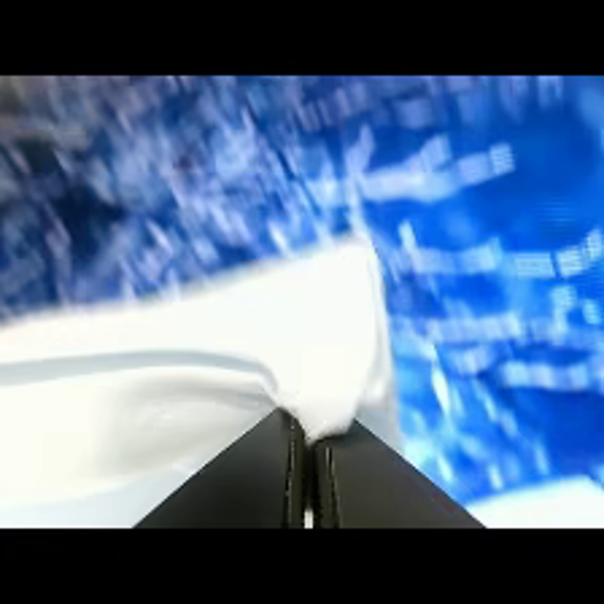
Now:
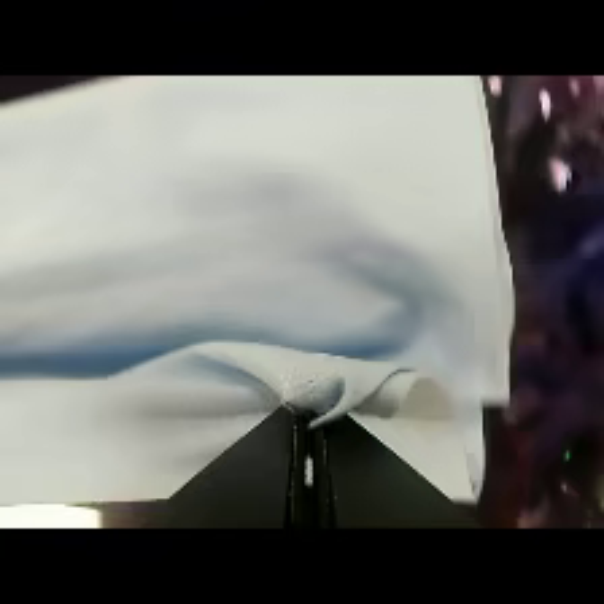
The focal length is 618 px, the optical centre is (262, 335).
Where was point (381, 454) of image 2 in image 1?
on the gripper
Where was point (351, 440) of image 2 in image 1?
on the gripper
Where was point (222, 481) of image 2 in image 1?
on the gripper
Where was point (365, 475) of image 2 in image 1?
on the gripper
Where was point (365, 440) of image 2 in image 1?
on the gripper
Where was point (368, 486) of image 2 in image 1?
on the gripper
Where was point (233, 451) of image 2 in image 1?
on the gripper
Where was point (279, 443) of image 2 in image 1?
on the gripper
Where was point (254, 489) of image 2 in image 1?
on the gripper
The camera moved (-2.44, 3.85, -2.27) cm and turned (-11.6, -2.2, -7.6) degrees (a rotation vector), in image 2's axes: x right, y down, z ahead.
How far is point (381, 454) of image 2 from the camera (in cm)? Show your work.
In image 1: it moves with the camera, so can't triangulate
Estimated depth ≈ 13.4 cm
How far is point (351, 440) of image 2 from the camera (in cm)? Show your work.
In image 1: it moves with the camera, so can't triangulate
Estimated depth ≈ 14.2 cm
